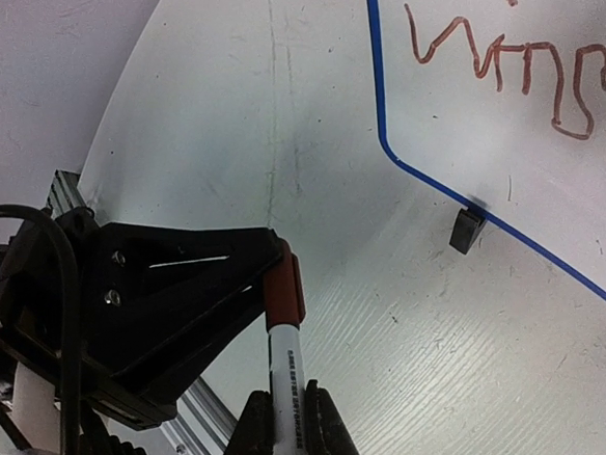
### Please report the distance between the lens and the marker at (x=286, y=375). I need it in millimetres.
It's about 95 millimetres away.

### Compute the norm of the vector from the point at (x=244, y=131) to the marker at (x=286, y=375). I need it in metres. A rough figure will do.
My estimate is 0.27 metres.

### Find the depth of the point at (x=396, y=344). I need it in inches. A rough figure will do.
It's roughly 9 inches from the lens.

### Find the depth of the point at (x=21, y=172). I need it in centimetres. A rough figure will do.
That's 45 centimetres.

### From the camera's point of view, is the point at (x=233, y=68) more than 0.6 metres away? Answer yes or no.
No.

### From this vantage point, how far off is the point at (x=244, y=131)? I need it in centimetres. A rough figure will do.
It's 32 centimetres away.

